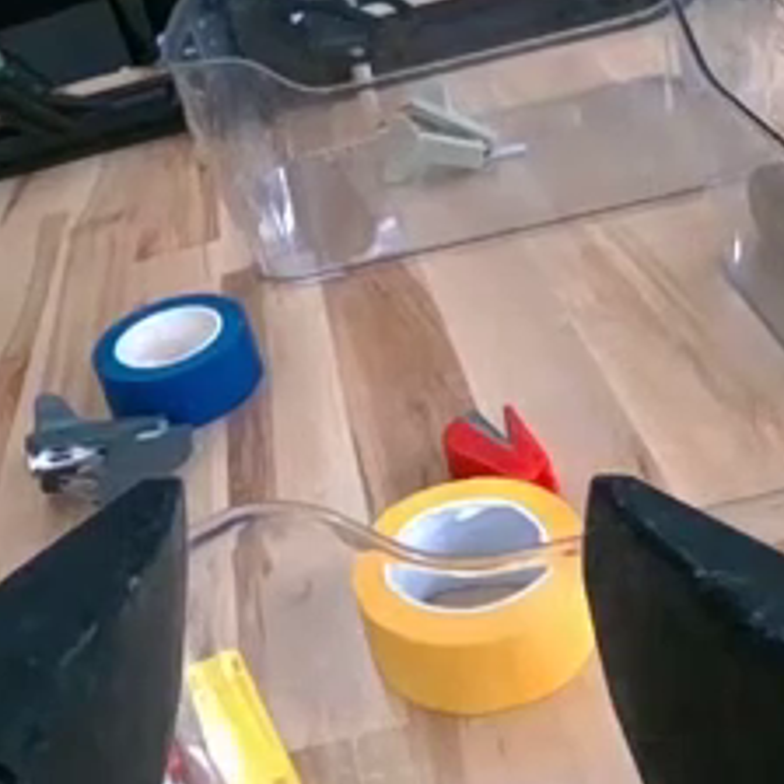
Q1. In the camera view, does sliding the yellow tape roll at pixel (477, 638) away from the blue roll at pixel (176, 355) mean moving it left or right?
A1. right

Q2. If I want to set a napkin beside the yellow tape roll at pixel (477, 638) on the side away from the blue roll at pixel (176, 355), which side of the yellow tape roll at pixel (477, 638) is that in the image, left or right?
A2. right

Q3. Compared with the blue roll at pixel (176, 355), does the yellow tape roll at pixel (477, 638) need the focus ring turned more toward minimum focus?
A3. yes

